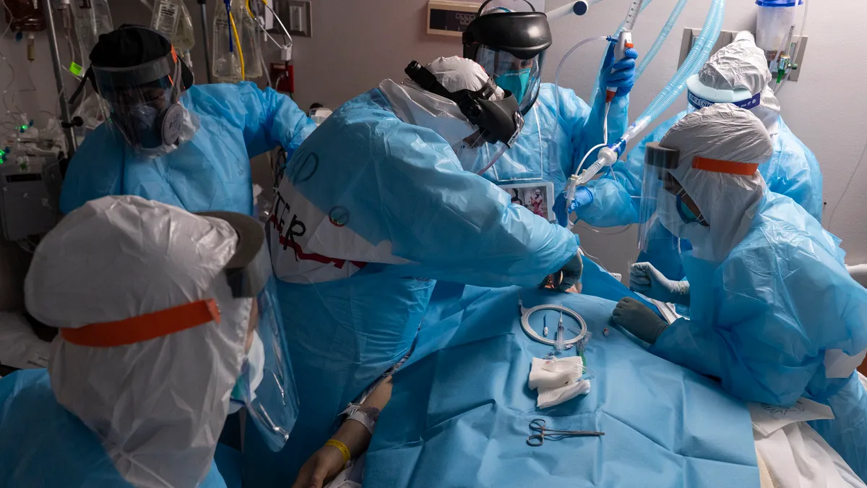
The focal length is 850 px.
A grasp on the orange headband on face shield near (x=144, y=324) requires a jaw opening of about 26 mm.
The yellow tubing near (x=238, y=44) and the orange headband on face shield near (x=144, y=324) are 1550 mm apart.
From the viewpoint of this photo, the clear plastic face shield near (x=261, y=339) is 1113 mm away.
